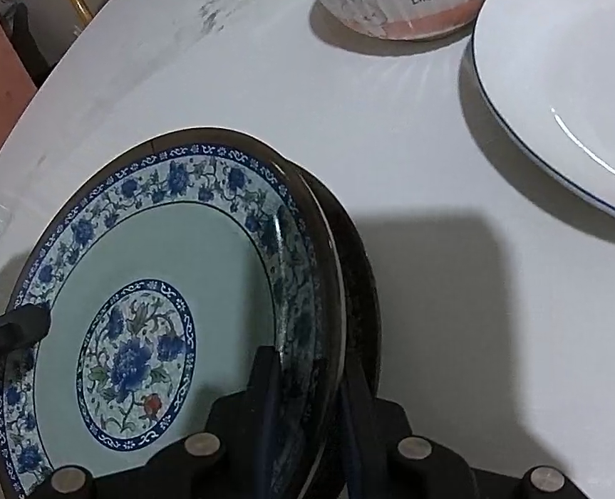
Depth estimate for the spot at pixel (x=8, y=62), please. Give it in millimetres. 1606 mm
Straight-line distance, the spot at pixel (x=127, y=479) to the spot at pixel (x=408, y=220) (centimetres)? 13.5 cm
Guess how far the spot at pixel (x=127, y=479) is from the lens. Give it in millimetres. 71 mm
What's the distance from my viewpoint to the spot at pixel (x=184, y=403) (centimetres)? 15.4 cm
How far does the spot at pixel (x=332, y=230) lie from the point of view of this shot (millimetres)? 137 mm
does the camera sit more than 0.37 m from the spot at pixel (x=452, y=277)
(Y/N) N
